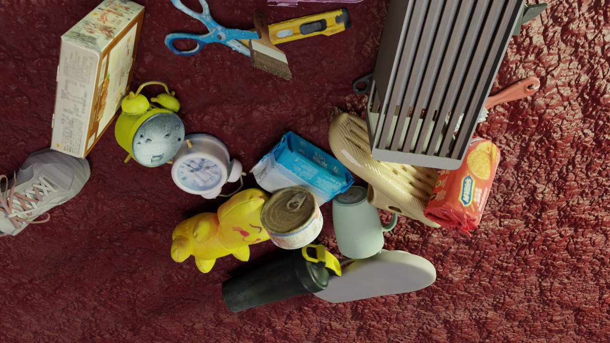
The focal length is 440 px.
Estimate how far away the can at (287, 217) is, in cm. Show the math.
Opposite edges: (292, 186), (292, 249)
Physical span across the line of sight ≈ 9.3 cm
Span in pixels = 249 - 186 = 63 px
Depth = focal length · physical span / span in pixels = 440 · 9.3 / 63 = 65.0 cm
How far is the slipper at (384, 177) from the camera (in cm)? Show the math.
Opposite edges: (331, 149), (440, 226)
Physical span across the line of sight ≈ 20.8 cm
Span in pixels = √((440 - 331)² + (226 - 149)²) = 133 px
Depth = focal length · physical span / span in pixels = 440 · 20.8 / 133 = 68.8 cm
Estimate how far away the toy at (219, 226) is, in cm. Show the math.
Opposite edges: (170, 249), (268, 198)
Physical span across the line of sight ≈ 18.4 cm
Span in pixels = √((268 - 170)² + (249 - 198)²) = 110 px
Depth = focal length · physical span / span in pixels = 440 · 18.4 / 110 = 73.6 cm
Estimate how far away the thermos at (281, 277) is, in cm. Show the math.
Opposite edges: (224, 301), (338, 259)
Physical span across the line of sight ≈ 22.8 cm
Span in pixels = √((338 - 224)² + (301 - 259)²) = 121 px
Depth = focal length · physical span / span in pixels = 440 · 22.8 / 121 = 82.9 cm
